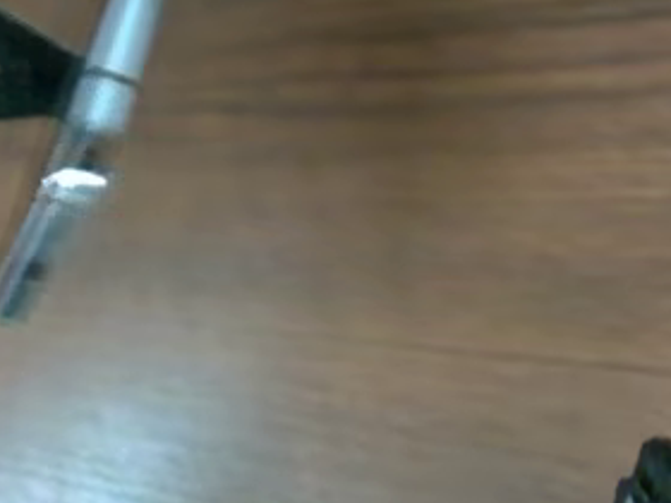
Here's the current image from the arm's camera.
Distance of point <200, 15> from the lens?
approx. 26.0 centimetres
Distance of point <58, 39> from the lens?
approx. 29.4 centimetres
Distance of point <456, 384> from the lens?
approx. 23.0 centimetres
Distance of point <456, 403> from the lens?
approx. 23.0 centimetres
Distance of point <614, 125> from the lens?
approx. 20.2 centimetres
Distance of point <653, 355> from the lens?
approx. 20.4 centimetres
